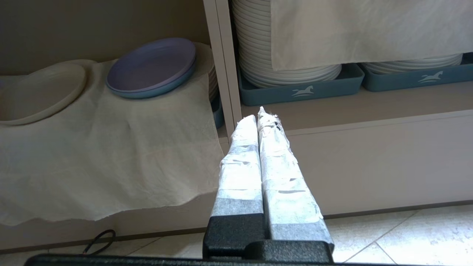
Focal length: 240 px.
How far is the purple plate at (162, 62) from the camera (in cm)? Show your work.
True size ≈ 18.9 cm
Opposite edges: (106, 81), (195, 51)
Apparent size = √((195 − 106)² + (81 − 51)²) = 94 px
Distance from the camera = focal length × true size ÷ apparent size = 240 × 18.9 ÷ 94 = 48.3 cm
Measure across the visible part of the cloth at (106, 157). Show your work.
True size ≈ 34.4 cm
Opposite edges: (95, 64), (114, 213)
Apparent size = √((114 − 95)² + (213 − 64)²) = 150 px
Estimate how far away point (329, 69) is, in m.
0.47
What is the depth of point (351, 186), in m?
0.57
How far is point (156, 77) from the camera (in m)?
0.47
